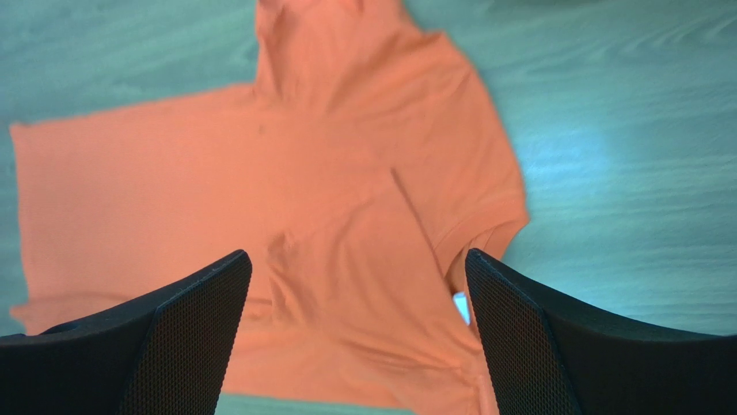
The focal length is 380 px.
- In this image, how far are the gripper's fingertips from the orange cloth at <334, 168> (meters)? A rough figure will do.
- 0.22m.
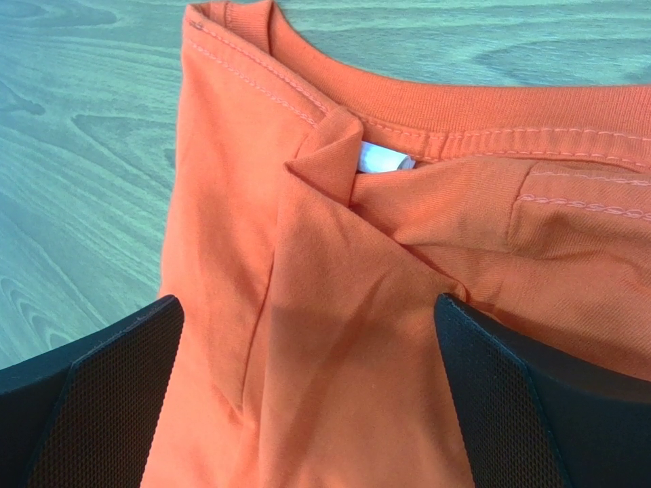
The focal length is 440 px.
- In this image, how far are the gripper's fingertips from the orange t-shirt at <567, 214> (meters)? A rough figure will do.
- 0.08m.
